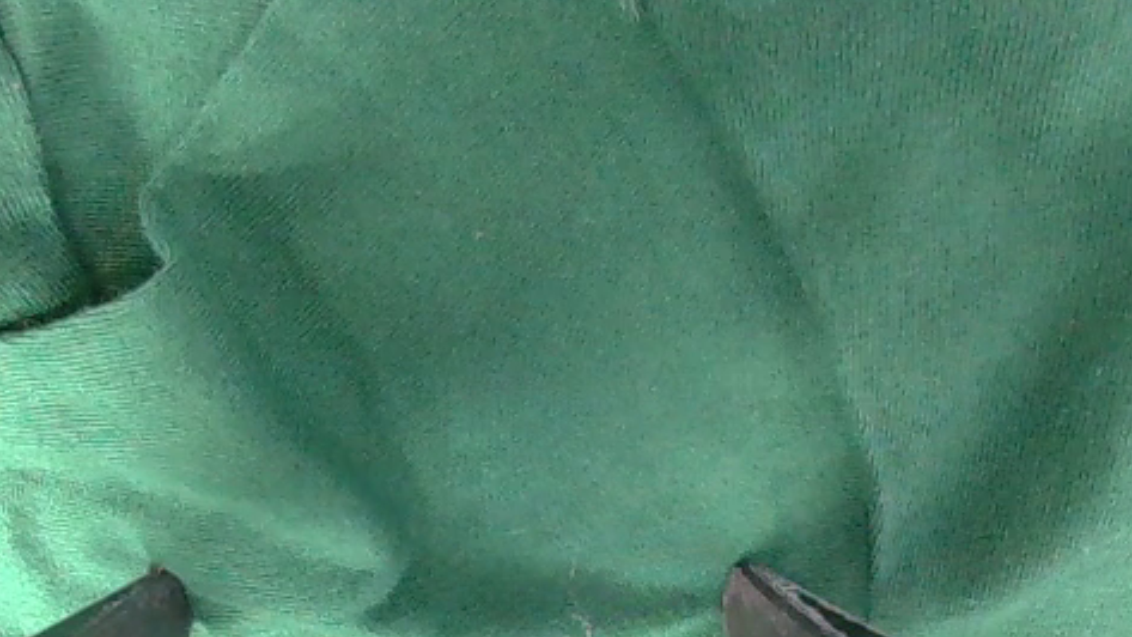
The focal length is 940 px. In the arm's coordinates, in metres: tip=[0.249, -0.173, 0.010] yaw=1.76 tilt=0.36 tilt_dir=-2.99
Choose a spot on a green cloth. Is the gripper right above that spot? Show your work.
Green cloth: pixel (496, 269)
Going straight down, the gripper lands at: (446, 567)
Offset right in the image ≈ 0.007 m
Offset up in the image ≈ 0.051 m
Image right, in the arm's axes = (cos(yaw), sin(yaw)) = (cos(1.76), sin(1.76)) = (-0.188, 0.982)
Image up, in the arm's axes = (-sin(yaw), cos(yaw)) = (-0.982, -0.188)
Move = offset right × image right + offset up × image up = 0.007 × (-0.188, 0.982) + 0.051 × (-0.982, -0.188) = (-0.051, -0.003) m
Target = tip + move = (0.249, -0.173) + (-0.051, -0.003) = (0.198, -0.176) m
Distance to move = √((-0.051)² + (-0.003)²) = 0.051 m
Lined up (within 0.02 m)? 0.051 ≥ 0.02, so no
